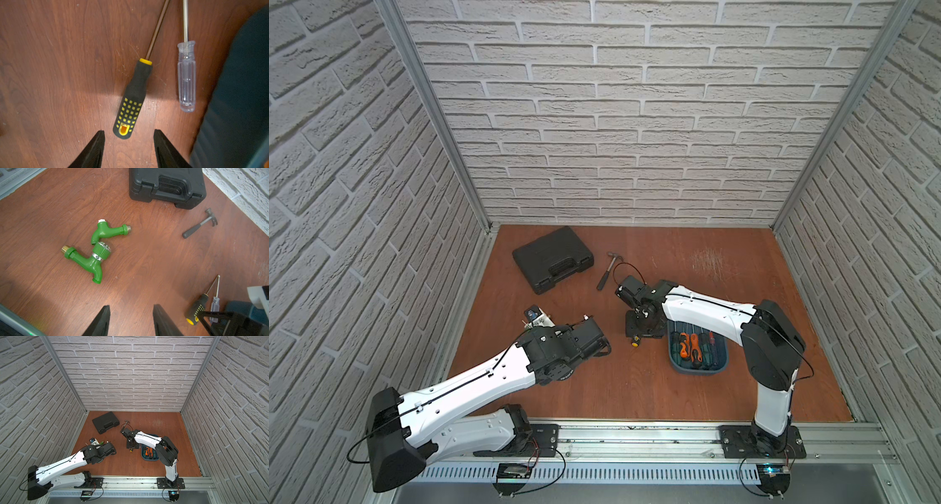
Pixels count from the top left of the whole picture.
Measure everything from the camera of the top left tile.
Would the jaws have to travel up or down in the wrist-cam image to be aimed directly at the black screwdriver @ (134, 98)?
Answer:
up
